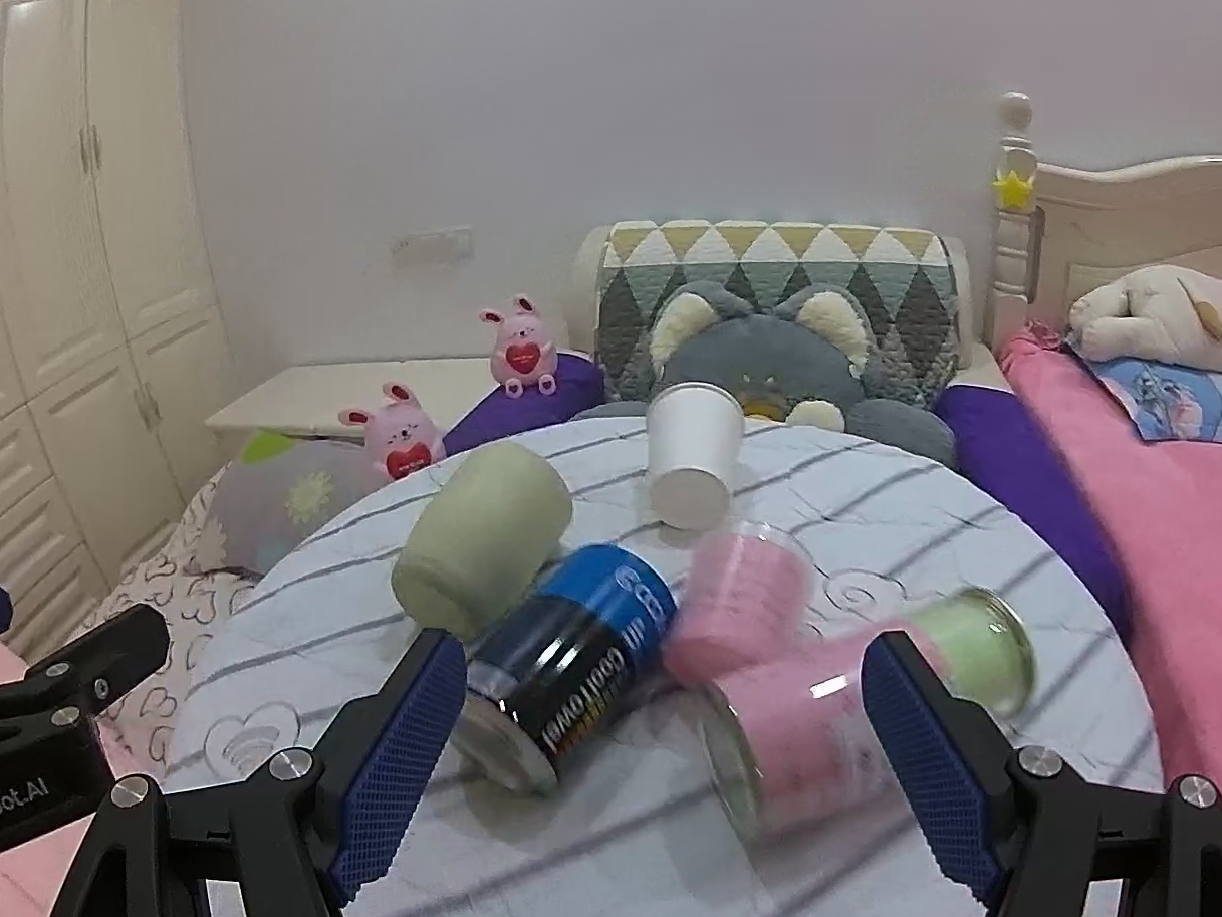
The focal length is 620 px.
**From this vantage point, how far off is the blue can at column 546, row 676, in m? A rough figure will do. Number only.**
0.23

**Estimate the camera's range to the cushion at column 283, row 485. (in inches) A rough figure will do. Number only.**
42

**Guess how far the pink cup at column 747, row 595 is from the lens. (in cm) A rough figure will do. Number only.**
27

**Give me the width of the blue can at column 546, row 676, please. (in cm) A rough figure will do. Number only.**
6

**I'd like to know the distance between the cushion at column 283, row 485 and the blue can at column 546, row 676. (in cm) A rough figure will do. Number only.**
110

